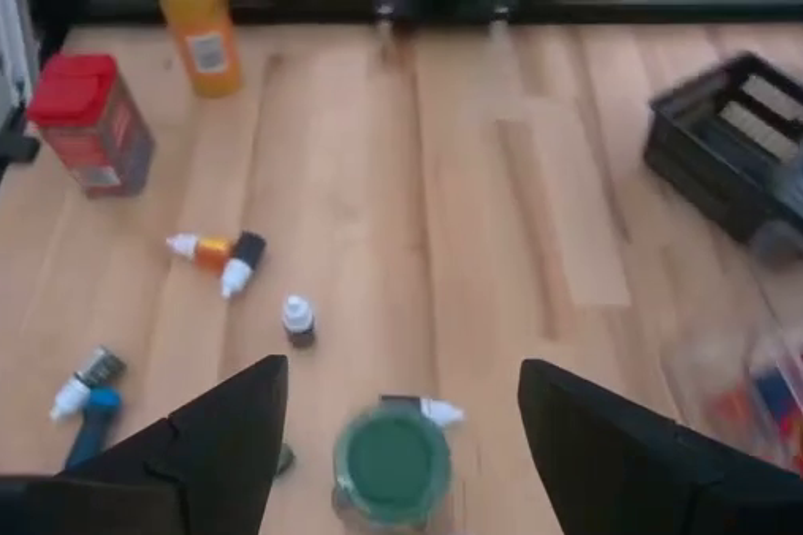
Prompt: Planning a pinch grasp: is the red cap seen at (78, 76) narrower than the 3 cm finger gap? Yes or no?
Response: no

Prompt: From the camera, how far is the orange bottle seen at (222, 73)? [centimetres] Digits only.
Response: 42.9

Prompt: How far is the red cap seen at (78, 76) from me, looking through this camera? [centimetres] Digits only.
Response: 34.0

